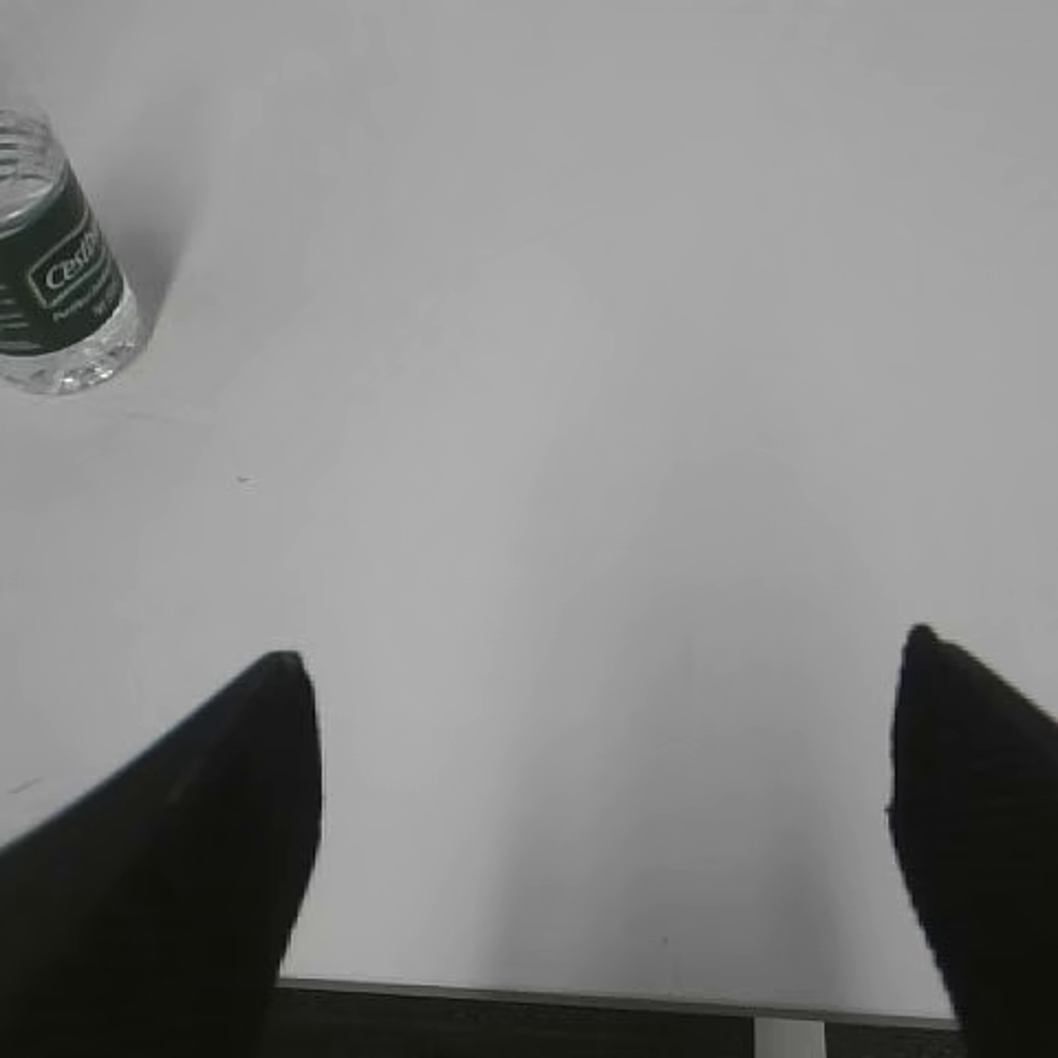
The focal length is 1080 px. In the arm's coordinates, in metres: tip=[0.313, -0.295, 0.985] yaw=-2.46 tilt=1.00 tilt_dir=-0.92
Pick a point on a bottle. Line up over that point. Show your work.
Bottle: at (20, 245)
Going straight down, the gripper lands at: (558, 998)
Gap right in the image ≈ -0.177 m
Gap up in the image ≈ 0.214 m
Image right, in the arm's axes = (cos(yaw), sin(yaw)) = (cos(-2.46), sin(-2.46)) = (-0.777, -0.630)
Image up, in the arm's axes = (-sin(yaw), cos(yaw)) = (0.630, -0.777)
Move = gap right × image right + gap up × image up = -0.177 × (-0.777, -0.630) + 0.214 × (0.630, -0.777) = (0.272, -0.055) m
Goal = tip + move = (0.313, -0.295) + (0.272, -0.055) = (0.585, -0.350) m
Distance to move = √(0.272² + (-0.055)²) = 0.278 m
Lined up before the move (within 0.02 m)? 0.278 ≥ 0.02, so no
